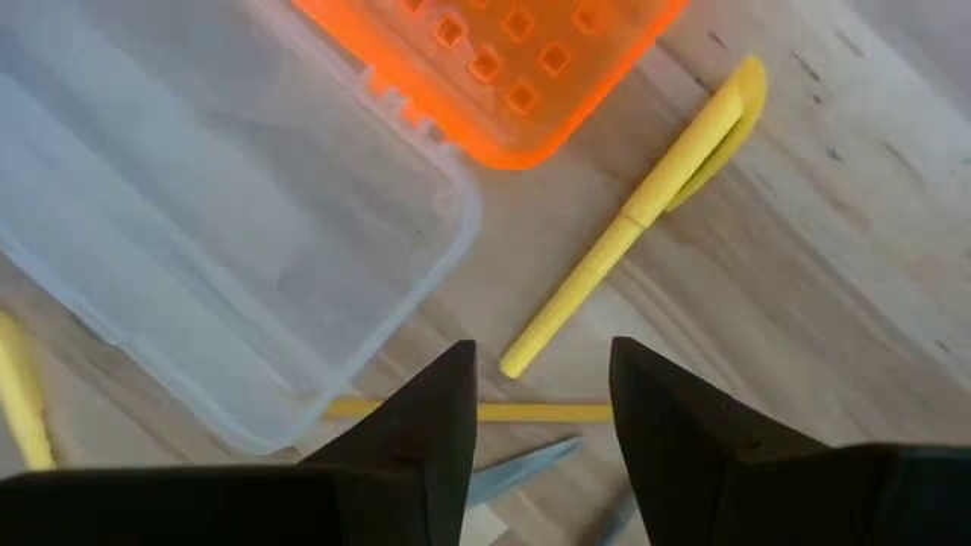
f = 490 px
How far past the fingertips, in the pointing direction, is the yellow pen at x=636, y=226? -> 73 millimeters
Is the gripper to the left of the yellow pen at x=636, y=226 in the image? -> Yep
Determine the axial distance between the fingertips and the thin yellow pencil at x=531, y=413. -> 71 millimeters
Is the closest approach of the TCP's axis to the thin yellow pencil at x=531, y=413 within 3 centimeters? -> Nope
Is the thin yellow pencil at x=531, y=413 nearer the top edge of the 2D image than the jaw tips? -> Nope
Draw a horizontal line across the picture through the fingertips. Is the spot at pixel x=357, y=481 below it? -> Yep
